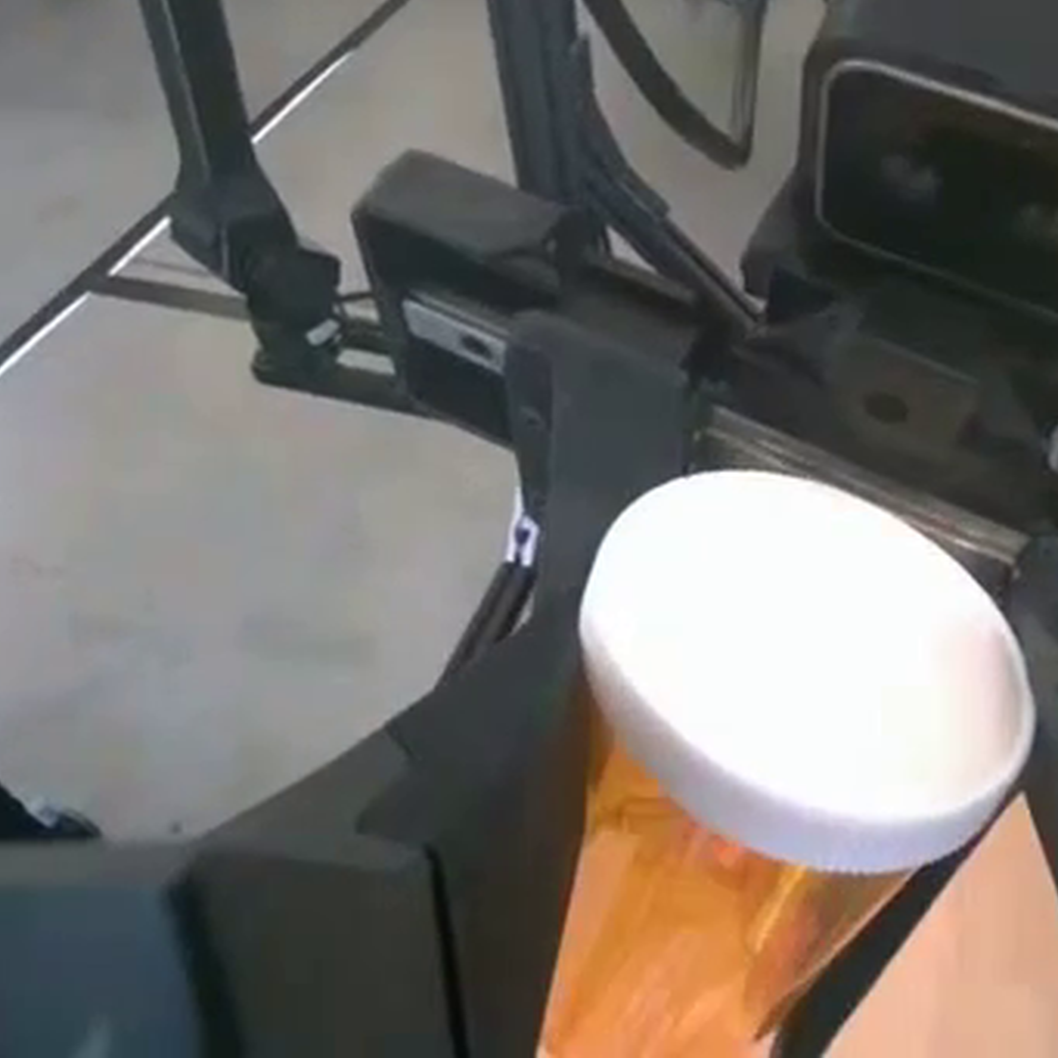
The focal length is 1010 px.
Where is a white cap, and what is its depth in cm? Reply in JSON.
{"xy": [802, 653], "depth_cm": 9.3}
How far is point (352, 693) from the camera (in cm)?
153.1
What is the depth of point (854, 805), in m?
0.082
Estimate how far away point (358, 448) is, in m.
1.870
